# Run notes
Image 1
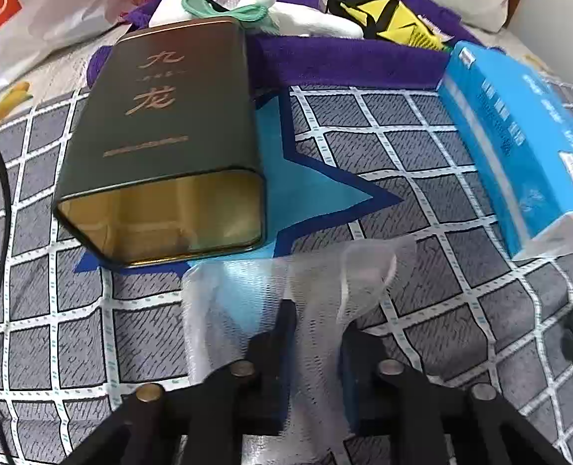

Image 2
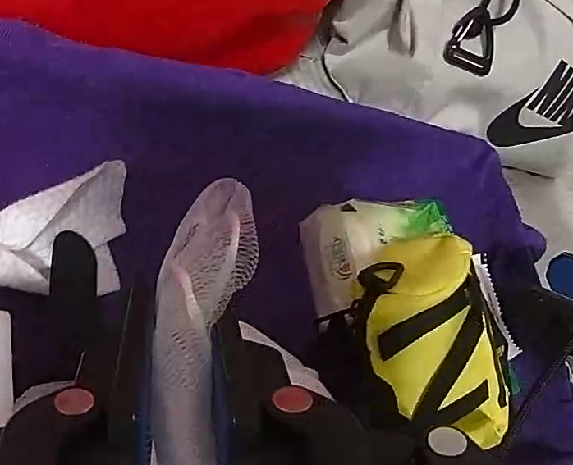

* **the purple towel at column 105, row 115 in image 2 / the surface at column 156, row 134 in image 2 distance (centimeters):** 2.5
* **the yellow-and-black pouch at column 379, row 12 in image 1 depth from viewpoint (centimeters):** 21.5
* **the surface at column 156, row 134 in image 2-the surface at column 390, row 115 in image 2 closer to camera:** surface at column 156, row 134 in image 2
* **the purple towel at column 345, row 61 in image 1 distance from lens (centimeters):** 18.3
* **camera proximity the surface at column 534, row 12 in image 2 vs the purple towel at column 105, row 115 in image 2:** purple towel at column 105, row 115 in image 2
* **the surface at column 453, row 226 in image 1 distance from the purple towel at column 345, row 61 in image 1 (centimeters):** 13.1
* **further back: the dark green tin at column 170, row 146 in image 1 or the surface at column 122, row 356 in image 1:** surface at column 122, row 356 in image 1
